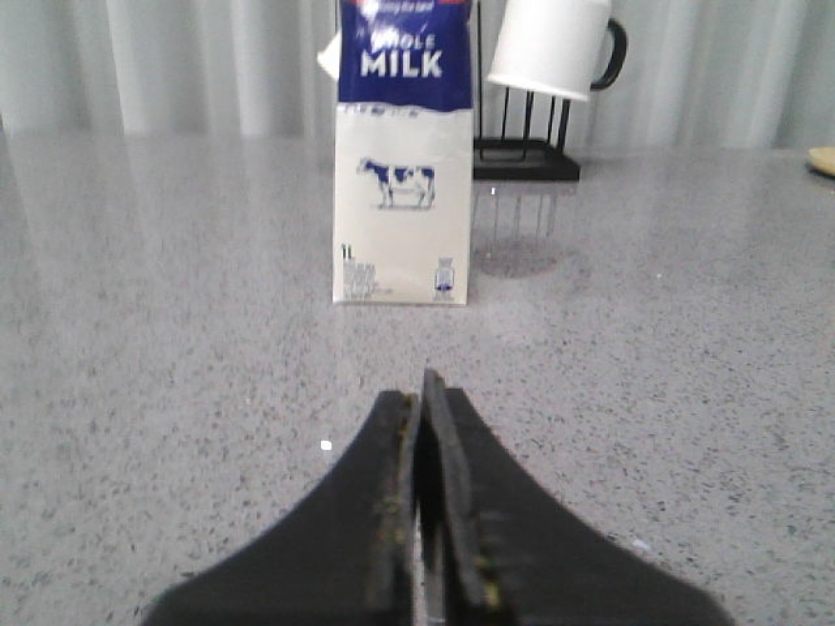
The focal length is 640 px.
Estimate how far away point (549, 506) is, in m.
0.077
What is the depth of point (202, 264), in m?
0.398
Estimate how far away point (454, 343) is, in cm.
31.8
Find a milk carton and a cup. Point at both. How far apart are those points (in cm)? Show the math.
Milk carton: at (405, 107), depth ≈ 30.0 cm
Cup: at (549, 42), depth ≈ 52.6 cm
Gap in the image plane ≈ 16.2 cm
Depth gap = 52.6 - 30.0 = 22.6 cm
Distance = √(gap in the image plane² + depth gap²) = √(16.2² + 22.6²) = 27.8 cm
